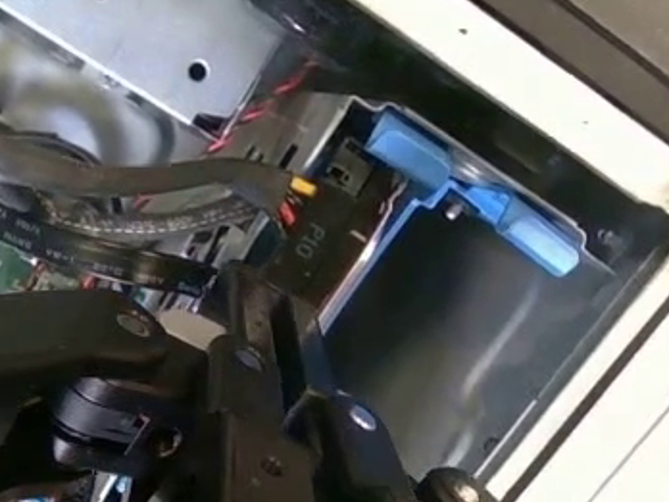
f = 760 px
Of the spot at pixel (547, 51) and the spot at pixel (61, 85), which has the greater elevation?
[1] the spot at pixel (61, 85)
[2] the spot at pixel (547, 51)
2
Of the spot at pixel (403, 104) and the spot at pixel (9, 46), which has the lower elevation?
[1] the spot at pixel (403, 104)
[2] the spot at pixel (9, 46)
2
